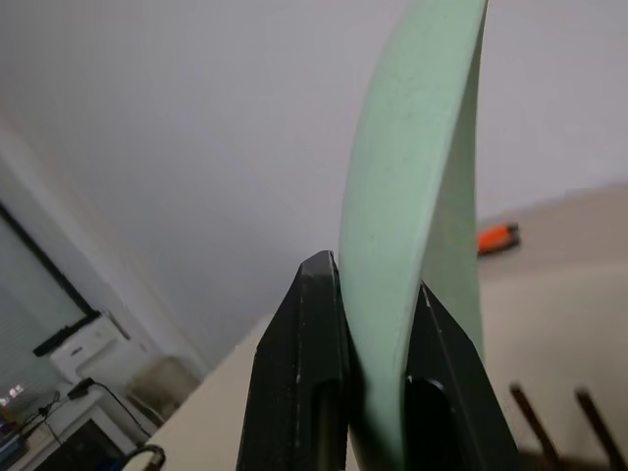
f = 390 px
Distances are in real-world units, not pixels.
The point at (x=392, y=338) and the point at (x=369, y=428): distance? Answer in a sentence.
Taking depth into account, the point at (x=392, y=338) and the point at (x=369, y=428) are 1.6 cm apart.

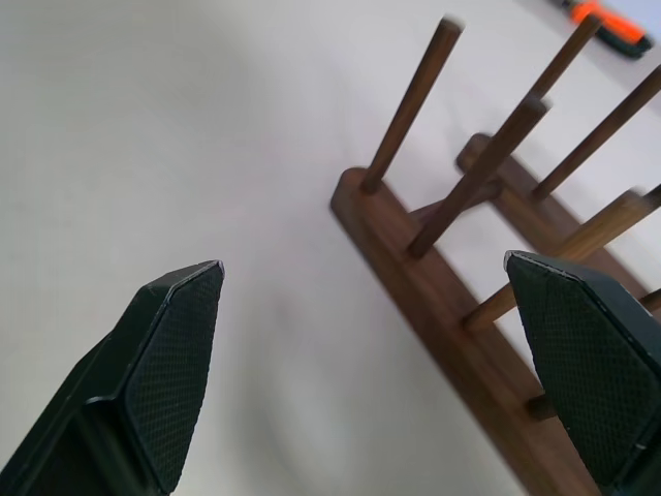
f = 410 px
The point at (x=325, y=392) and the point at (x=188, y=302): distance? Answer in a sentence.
Taking depth into account, the point at (x=325, y=392) and the point at (x=188, y=302) are 9.3 cm apart.

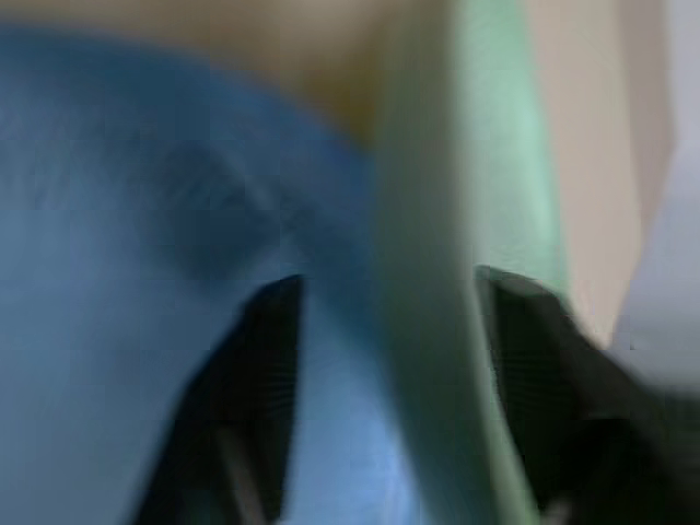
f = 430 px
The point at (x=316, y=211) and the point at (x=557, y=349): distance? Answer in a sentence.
Taking depth into account, the point at (x=316, y=211) and the point at (x=557, y=349) are 6.6 cm apart.

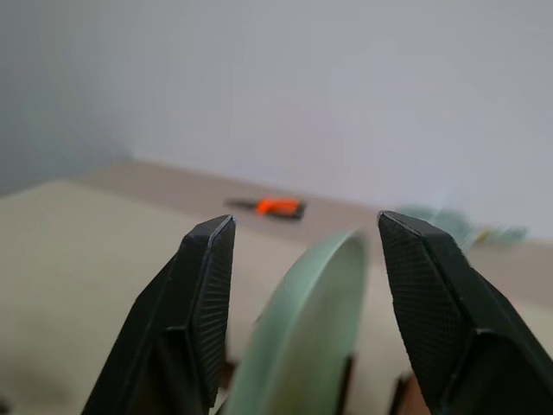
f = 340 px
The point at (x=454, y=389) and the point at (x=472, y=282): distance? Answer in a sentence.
Taking depth into account, the point at (x=454, y=389) and the point at (x=472, y=282) are 2.0 cm apart.

